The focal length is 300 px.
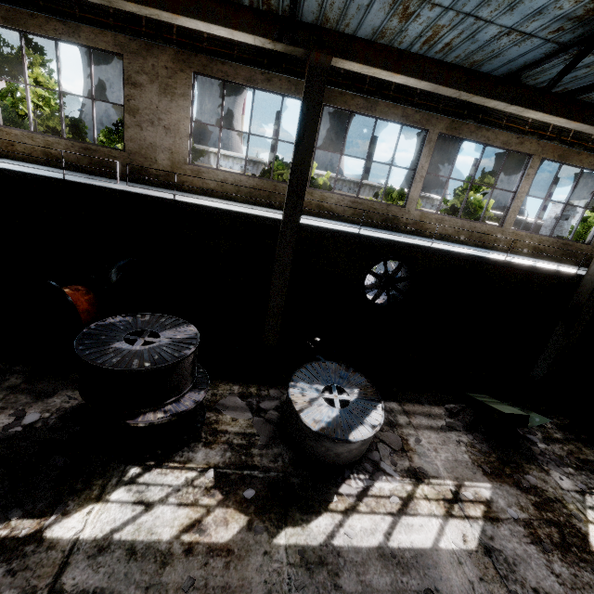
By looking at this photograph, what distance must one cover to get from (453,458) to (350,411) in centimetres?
283

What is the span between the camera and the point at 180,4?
6.10m

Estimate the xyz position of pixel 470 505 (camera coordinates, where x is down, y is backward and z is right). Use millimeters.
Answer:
(3976, -5668, 3303)

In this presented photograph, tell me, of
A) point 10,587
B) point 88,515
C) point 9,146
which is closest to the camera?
point 10,587

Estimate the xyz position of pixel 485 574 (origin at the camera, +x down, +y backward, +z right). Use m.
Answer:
(4.30, -4.60, 2.92)

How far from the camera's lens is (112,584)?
3707 millimetres

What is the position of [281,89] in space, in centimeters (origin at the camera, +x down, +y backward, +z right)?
(-654, -937, -48)

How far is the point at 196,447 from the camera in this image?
225 inches

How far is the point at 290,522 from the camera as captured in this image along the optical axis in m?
4.78

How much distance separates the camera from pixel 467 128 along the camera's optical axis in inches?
402

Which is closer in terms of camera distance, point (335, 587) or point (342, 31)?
point (335, 587)

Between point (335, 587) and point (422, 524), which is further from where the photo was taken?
point (422, 524)

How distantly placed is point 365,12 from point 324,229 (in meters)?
5.68

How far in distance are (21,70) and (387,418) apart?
35.0 m

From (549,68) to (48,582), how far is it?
15394 millimetres

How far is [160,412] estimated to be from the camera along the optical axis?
205 inches

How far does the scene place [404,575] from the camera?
4.38 m

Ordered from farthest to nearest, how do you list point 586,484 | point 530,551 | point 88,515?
point 586,484
point 530,551
point 88,515

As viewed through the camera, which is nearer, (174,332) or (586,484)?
(174,332)

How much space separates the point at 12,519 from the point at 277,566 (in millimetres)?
3750

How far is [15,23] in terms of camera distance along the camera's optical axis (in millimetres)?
8297

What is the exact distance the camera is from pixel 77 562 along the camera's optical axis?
3832 mm

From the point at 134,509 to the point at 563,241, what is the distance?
16.2 meters
